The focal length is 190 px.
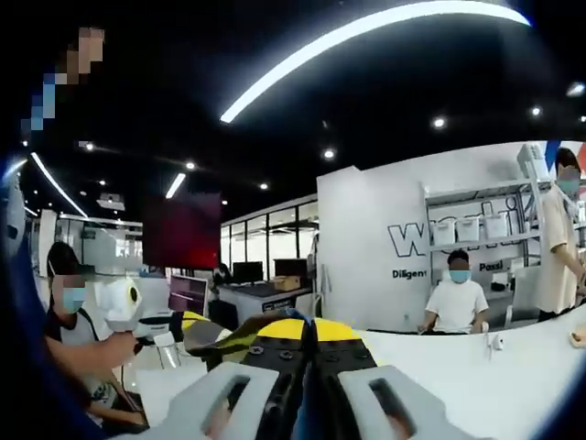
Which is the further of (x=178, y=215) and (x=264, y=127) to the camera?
(x=264, y=127)

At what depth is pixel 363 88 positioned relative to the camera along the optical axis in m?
1.715

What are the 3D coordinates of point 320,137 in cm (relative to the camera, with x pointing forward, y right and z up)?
(273.7, 24.9, 142.2)

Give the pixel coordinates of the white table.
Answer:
[486,385]

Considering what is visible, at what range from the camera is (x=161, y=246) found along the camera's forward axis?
80.6 centimetres

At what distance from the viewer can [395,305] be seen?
2.417 m

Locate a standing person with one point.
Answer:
[554, 238]

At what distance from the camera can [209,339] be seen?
0.225 meters

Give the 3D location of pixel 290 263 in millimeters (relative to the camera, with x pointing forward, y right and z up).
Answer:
(4077, -299, -729)

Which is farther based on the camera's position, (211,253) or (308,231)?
(308,231)

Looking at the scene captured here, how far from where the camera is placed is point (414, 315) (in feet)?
7.216

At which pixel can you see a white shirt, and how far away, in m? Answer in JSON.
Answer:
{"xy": [456, 298], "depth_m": 1.165}

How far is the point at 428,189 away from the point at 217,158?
129.43 inches

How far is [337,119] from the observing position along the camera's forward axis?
2329 mm

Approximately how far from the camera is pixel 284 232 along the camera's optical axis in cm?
460.0

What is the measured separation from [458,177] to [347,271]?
2212 millimetres

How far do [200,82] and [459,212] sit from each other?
354.3 centimetres

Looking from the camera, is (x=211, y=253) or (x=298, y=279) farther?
(x=298, y=279)

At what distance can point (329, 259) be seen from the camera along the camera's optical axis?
3.017 meters

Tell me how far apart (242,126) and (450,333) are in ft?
10.952
